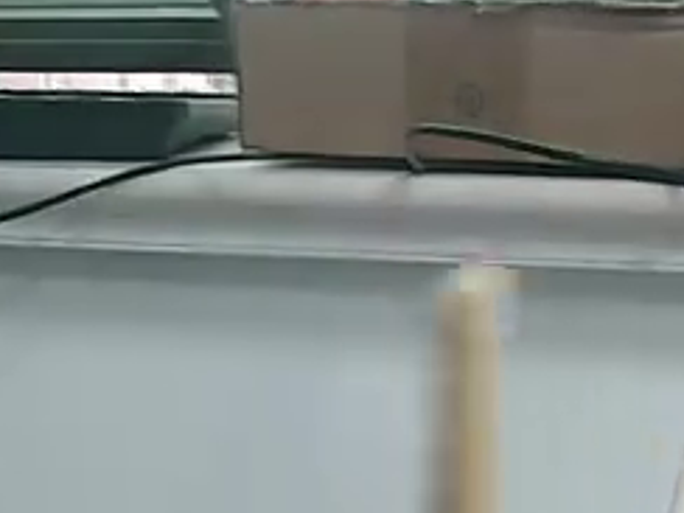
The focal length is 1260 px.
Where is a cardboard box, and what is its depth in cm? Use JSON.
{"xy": [511, 82], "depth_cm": 40.0}
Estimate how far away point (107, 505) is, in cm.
51.3
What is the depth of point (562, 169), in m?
0.406
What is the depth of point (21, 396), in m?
0.506
